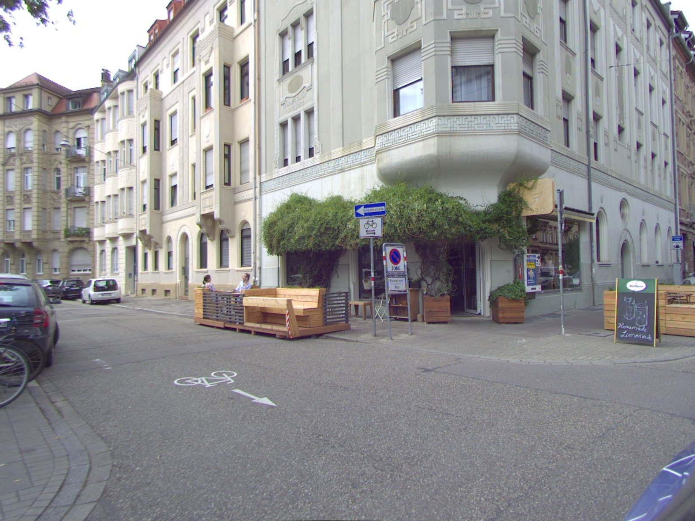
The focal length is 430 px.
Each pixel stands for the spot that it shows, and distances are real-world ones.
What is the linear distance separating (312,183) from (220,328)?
6.33m

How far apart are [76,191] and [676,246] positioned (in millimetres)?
46605

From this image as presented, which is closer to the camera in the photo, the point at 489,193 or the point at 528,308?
the point at 489,193

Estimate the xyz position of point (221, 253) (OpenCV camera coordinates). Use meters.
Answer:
(-6.31, -0.33, 21.35)

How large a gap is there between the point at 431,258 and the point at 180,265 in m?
17.6

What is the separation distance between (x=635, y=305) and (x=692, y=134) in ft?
101

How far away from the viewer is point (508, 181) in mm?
11764

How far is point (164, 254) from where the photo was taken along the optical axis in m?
26.4

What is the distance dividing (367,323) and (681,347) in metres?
6.56

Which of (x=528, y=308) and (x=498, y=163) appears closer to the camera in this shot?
(x=498, y=163)

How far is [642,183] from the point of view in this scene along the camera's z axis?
830 inches

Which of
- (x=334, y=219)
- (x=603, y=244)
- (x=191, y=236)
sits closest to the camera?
(x=334, y=219)

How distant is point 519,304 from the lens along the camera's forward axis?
11312 mm

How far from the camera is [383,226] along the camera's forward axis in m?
10.0

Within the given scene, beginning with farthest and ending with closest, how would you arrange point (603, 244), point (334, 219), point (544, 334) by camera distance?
1. point (603, 244)
2. point (334, 219)
3. point (544, 334)

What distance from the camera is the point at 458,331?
10.2 meters

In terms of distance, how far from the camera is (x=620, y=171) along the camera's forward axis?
737 inches

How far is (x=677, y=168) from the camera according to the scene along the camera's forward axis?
2679cm

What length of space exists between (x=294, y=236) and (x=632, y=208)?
1600 centimetres

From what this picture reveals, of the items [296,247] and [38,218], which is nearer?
[296,247]

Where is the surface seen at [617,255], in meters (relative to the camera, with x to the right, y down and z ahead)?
(11.15, -0.20, 18.31)

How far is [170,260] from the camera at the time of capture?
2658 cm

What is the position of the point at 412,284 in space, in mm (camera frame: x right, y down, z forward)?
(1808, 645, 12161)
